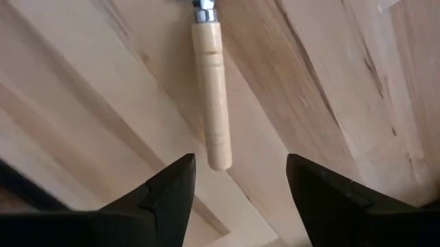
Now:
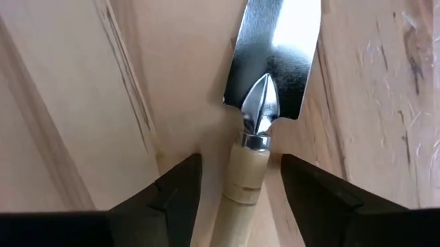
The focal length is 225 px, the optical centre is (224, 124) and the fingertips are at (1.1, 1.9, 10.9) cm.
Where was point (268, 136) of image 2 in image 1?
[214, 9]
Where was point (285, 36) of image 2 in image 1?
out of view
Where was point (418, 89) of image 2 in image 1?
out of view
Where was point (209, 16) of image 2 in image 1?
out of view
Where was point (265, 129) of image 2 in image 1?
[210, 7]
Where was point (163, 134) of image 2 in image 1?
[140, 38]
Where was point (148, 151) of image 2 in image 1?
[135, 57]
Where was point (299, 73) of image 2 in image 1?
out of view
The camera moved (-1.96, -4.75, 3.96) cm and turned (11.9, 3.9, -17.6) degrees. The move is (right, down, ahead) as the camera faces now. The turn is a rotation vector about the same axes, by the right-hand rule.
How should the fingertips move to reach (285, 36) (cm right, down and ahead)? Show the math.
Same point in image 1: out of view, so can't triangulate
Depth ≈ 9.6 cm
Right of the camera = (x − centre x) × depth ÷ focal length = (285 − 224) × 9.6 ÷ 225 = 2.6 cm
Down from the camera = (y − centre y) × depth ÷ focal length = (36 − 124) × 9.6 ÷ 225 = -3.8 cm
Offset = (right, down, depth) − fingertips = (2.6, -3.8, 9.6) − (1.1, 1.9, 10.9) = (1.5, -5.7, -1.3) cm
Between the fingers? no
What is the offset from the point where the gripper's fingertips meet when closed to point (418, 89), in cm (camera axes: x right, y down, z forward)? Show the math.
Same point in image 1: out of view, so can't triangulate
Depth ≈ 10.8 cm
Right of the camera ≈ 9.5 cm
Down from the camera ≈ -1.7 cm
Offset = (right, down, depth) − fingertips = (9.5, -1.7, 10.8) − (1.1, 1.9, 10.9) = (8.4, -3.6, -0.1) cm
Between the fingers? no
